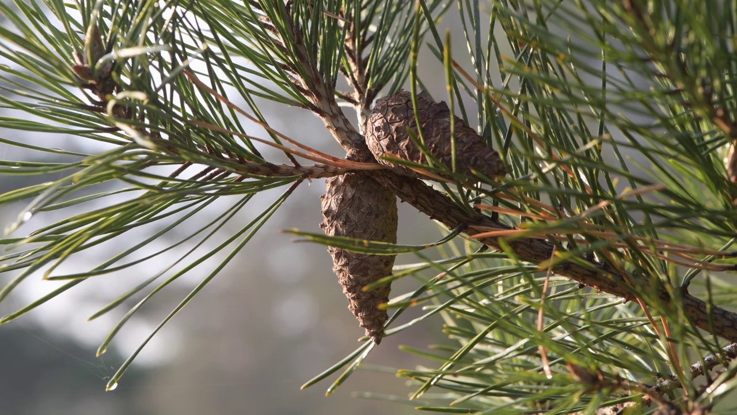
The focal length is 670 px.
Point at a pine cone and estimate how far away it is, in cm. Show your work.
Position in the image: (363, 223)
Opposite edges: (350, 173), (376, 343)
Apparent span = sqrt((376 - 350)**2 + (343 - 173)**2) = 172 px
Real span ~ 5.3 cm
Distance from the camera = focal length * real span / apparent span = 670 * 5.3 / 172 = 20.6 cm
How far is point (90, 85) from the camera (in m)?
0.172
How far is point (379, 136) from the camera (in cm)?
18.8
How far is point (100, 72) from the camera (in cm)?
17.1
